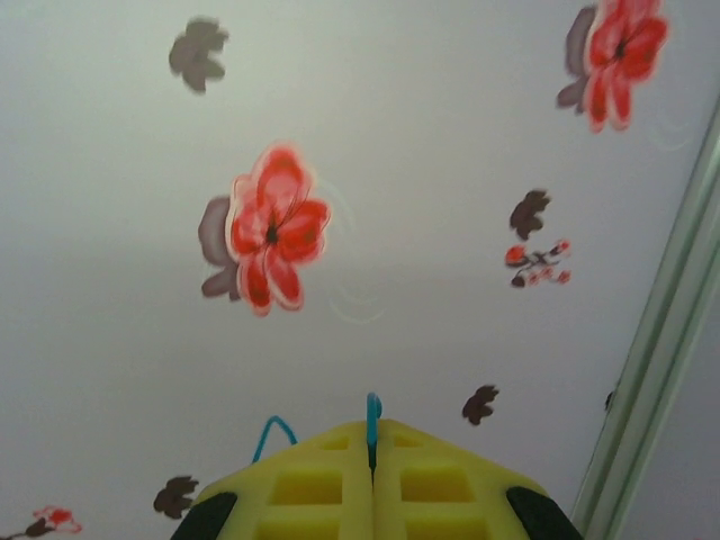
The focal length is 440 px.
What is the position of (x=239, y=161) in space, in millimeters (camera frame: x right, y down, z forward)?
(-82, -72, 289)

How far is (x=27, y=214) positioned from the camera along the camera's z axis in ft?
0.878

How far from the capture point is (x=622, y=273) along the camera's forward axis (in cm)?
39.5

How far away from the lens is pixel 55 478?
319 millimetres

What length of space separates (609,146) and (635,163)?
0.032 meters

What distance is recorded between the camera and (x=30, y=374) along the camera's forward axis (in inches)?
11.60

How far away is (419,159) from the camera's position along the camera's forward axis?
319 millimetres

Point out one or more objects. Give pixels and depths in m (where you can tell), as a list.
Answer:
- metal corner post [657, 339]: 0.409 m
- blue cable [371, 407]

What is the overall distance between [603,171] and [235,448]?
376mm

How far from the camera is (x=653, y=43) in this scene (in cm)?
33.7

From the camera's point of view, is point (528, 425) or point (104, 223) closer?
point (104, 223)

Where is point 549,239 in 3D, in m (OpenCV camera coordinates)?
(0.157, -0.027, 0.367)

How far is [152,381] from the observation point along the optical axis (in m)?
0.318

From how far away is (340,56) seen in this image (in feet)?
0.937

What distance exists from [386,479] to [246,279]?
263 mm

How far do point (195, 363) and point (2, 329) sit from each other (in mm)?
122

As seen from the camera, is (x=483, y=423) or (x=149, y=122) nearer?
(x=149, y=122)

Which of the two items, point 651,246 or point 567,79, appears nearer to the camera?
point 567,79
